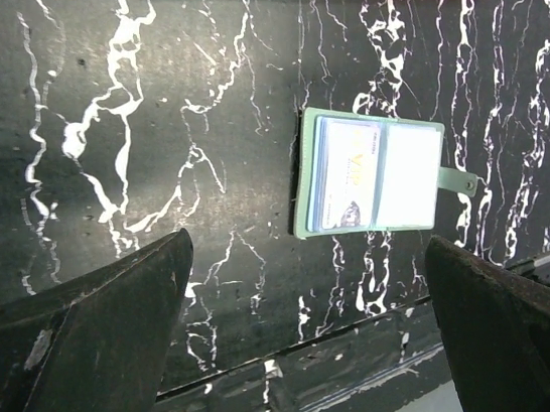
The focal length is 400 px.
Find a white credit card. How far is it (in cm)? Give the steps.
Location: (353, 140)
Opposite edges: (346, 226), (353, 121)
Span in pixels = sqrt((353 - 346)^2 + (226 - 121)^2) = 105 px
Real span: about 8.8 cm
Depth = focal length * real span / span in pixels = 400 * 8.8 / 105 = 33.5 cm
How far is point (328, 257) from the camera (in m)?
0.347
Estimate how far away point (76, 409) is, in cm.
7.8
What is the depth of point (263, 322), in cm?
32.1
